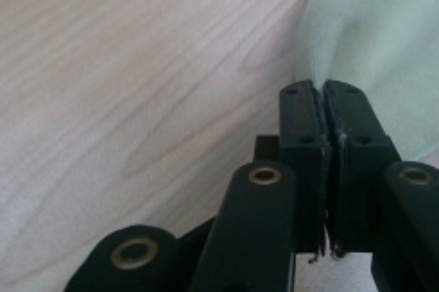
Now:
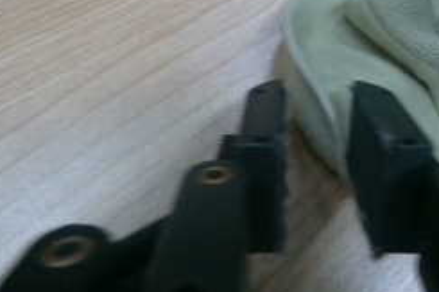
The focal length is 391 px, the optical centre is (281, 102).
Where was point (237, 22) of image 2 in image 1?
out of view
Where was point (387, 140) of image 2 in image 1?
on the gripper
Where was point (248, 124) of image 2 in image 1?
on the gripper
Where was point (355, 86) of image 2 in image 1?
on the gripper
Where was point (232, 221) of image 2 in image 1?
on the gripper
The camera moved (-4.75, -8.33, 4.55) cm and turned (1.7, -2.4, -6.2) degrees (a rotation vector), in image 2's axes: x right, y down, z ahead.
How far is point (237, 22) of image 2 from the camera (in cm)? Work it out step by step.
Same point in image 1: out of view, so can't triangulate
Depth ≈ 12.8 cm
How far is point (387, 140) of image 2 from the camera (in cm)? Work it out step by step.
Same point in image 1: it moves with the camera, so can't triangulate
Depth ≈ 7.2 cm
